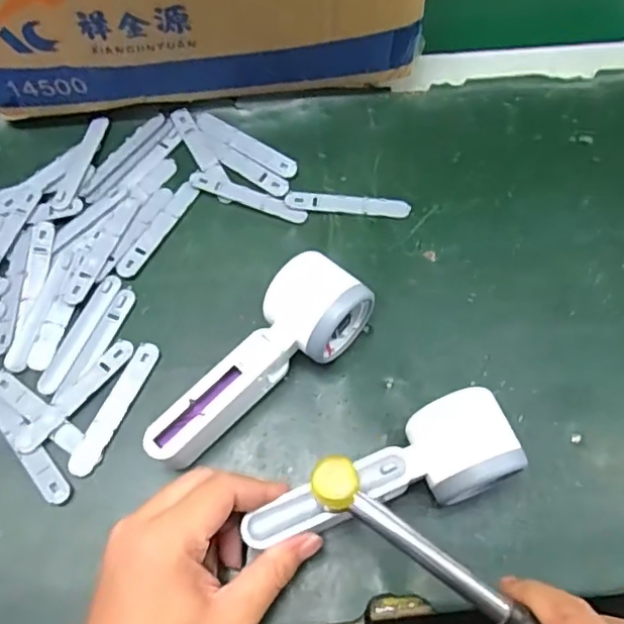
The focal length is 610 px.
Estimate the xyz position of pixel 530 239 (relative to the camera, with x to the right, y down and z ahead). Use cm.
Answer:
(16.7, -5.5, 46.7)

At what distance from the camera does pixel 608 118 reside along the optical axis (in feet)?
1.683

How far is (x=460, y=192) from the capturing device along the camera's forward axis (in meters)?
0.483

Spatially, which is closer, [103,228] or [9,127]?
[103,228]

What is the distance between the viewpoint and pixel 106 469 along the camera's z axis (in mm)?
393

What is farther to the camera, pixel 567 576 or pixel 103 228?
pixel 103 228

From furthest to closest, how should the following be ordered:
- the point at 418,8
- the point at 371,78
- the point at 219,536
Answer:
the point at 371,78
the point at 418,8
the point at 219,536

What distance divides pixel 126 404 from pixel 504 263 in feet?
0.950

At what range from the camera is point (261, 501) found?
33.8 cm

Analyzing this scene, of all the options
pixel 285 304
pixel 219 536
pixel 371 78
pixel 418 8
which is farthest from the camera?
pixel 371 78

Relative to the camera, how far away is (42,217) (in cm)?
46.6

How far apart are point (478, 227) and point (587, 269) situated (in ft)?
0.281

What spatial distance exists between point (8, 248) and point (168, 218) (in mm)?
116

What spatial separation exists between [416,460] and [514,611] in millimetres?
99

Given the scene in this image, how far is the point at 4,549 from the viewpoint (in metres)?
0.375

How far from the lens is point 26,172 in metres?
0.487

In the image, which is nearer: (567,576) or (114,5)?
(567,576)

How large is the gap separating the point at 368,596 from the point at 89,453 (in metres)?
0.196

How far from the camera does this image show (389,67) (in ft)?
1.605

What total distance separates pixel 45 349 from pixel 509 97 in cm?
41.6

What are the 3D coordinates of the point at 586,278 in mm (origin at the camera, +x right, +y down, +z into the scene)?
(203, -25, 451)

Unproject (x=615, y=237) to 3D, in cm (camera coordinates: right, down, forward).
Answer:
(23.2, -5.7, 46.6)

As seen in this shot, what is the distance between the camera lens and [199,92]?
506 mm
